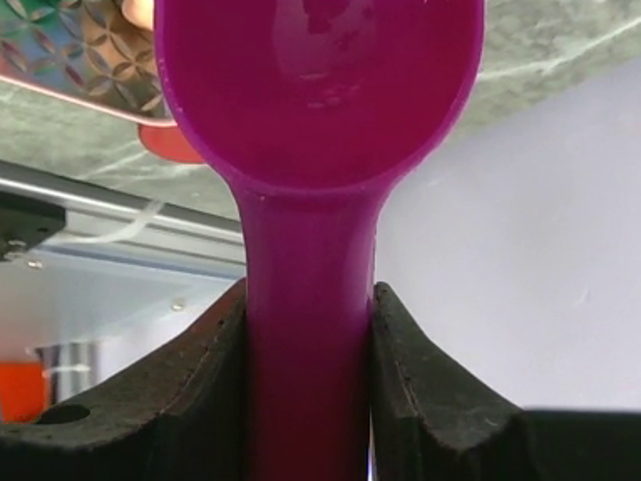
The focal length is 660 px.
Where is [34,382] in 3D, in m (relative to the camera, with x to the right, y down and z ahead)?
(-0.281, 0.139, 0.655)

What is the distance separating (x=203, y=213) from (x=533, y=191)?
20.2 centimetres

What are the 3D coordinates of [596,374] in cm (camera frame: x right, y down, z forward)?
(15.1, 7.3, 35.7)

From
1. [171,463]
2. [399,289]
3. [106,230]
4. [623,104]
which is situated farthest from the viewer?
[399,289]

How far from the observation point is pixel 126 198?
1.210 feet

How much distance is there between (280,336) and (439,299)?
32.7cm

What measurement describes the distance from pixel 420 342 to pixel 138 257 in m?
0.367

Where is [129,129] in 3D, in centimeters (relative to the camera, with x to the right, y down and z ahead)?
(-8.6, -5.0, 29.8)

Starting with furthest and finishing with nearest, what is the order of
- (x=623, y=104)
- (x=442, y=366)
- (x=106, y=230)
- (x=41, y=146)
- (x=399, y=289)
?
(x=399, y=289)
(x=106, y=230)
(x=623, y=104)
(x=41, y=146)
(x=442, y=366)

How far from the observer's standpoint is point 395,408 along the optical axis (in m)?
0.079

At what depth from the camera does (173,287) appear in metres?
0.518

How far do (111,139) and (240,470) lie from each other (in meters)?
0.225

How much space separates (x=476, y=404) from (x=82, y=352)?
611 mm

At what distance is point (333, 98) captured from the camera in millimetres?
108

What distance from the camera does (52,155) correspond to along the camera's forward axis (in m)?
0.308

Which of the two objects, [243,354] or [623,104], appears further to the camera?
[623,104]

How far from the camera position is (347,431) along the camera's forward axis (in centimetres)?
11.4

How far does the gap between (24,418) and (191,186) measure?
1.320 feet

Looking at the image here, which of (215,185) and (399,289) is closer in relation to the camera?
(215,185)

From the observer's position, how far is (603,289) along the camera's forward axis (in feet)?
1.185

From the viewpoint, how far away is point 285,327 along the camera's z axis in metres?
0.111

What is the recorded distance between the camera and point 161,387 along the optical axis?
0.284 ft

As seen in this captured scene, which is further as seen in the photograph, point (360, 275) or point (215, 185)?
point (215, 185)
